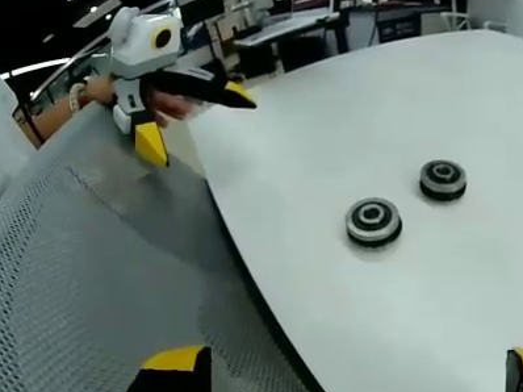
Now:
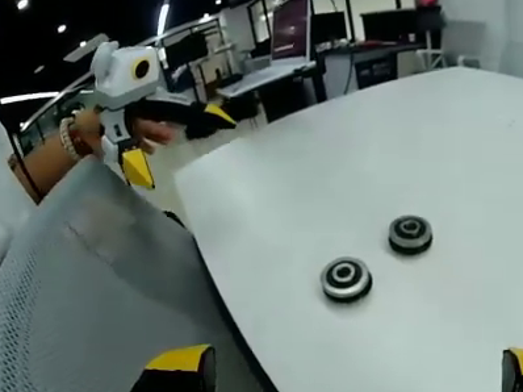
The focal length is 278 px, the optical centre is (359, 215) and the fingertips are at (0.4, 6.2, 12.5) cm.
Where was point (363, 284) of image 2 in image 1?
[392, 228]
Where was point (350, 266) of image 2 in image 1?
[378, 207]
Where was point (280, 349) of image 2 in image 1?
[296, 297]
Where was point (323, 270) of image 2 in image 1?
[349, 210]
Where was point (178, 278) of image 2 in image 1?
[188, 225]
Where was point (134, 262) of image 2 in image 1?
[140, 208]
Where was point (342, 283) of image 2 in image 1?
[369, 225]
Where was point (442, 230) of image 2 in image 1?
[474, 180]
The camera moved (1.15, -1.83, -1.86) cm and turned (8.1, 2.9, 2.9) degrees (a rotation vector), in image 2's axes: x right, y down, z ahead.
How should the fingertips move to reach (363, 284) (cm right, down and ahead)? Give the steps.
In image 1: (392, 228)
Lens distortion: small
Without the rotation = (392, 228) rotated by (-8.1, -2.9, -2.9) degrees = (380, 266)
Disparity in y = 266 - 284 = -18 px
Pixels from centre = 266 - 215 = 51 px
Depth = (focal length * move down - pixels from centre * move ahead) / disparity = (278 * (-1.83) - 51 * (-1.86)) / (-18) = (-508.74 - (-94.86)) / (-18) = -413.88 / (-18) = 23.0 cm
Right of the camera = (x - centre x) * depth / focal length = (363 - 359) * 23.0 / 278 = 0.3 cm
Down from the camera = (y - centre y) * depth / focal length = (284 - 215) * 23.0 / 278 = 5.7 cm
From the fingertips = (right, down, depth) - fingertips = (0.3, 5.7, 23.0) - (0.4, 6.2, 12.5) = (-0.1, -0.5, 10.5) cm
Is that point where the fingertips would close? no
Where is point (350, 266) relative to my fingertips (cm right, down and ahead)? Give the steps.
In image 1: (378, 207)
Lens distortion: small
Without the rotation = (378, 207) rotated by (-8.1, -2.9, -2.9) degrees = (365, 246)
Disparity in y = 246 - 266 = -20 px
Pixels from centre = 246 - 215 = 31 px
Depth = (focal length * move down - pixels from centre * move ahead) / disparity = (278 * (-1.83) - 31 * (-1.86)) / (-20) = (-508.74 - (-57.66)) / (-20) = -451.08 / (-20) = 22.6 cm
Right of the camera = (x - centre x) * depth / focal length = (350 - 359) * 22.6 / 278 = -0.7 cm
Down from the camera = (y - centre y) * depth / focal length = (266 - 215) * 22.6 / 278 = 4.1 cm
From the fingertips = (right, down, depth) - fingertips = (-0.7, 4.1, 22.6) - (0.4, 6.2, 12.5) = (-1.1, -2.1, 10.1) cm
Is that point where the fingertips would close? no
